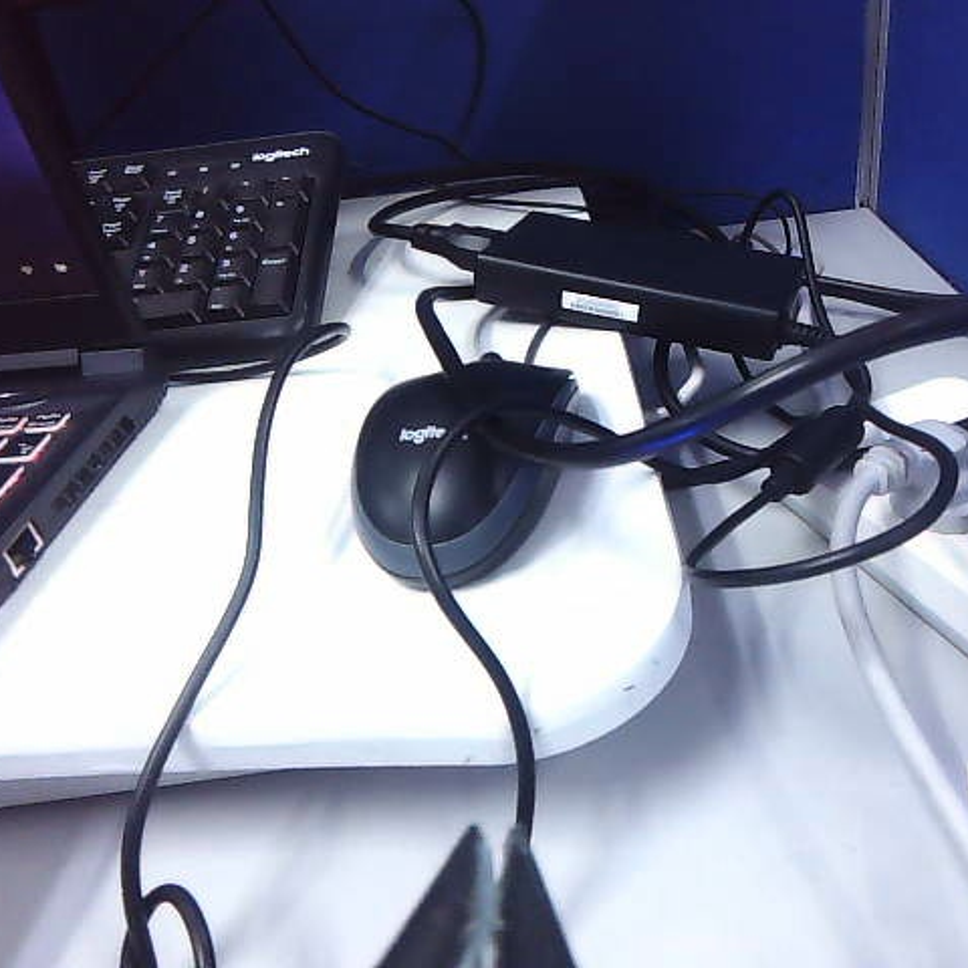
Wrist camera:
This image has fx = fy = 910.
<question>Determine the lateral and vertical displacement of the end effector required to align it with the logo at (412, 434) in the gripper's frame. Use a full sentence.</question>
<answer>To line the gripper up with the logo at (412, 434) in its own frame, it should move 4.1 cm to the left and 4.2 cm down.</answer>
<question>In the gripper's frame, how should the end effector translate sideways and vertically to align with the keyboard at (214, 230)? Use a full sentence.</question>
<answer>The sideways and vertical offset from the gripper's axis to the keyboard at (214, 230) is 17.3 cm to the left and 4.7 cm down.</answer>
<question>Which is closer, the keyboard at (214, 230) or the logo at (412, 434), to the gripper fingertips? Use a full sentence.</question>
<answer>Of the keyboard at (214, 230) and the logo at (412, 434), the one with less distance to the fingertips is the logo.</answer>
